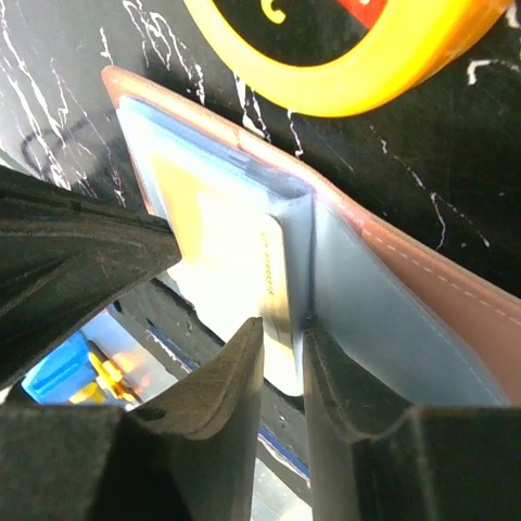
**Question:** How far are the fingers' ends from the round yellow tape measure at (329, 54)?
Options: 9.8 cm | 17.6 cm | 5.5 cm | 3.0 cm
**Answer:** 9.8 cm

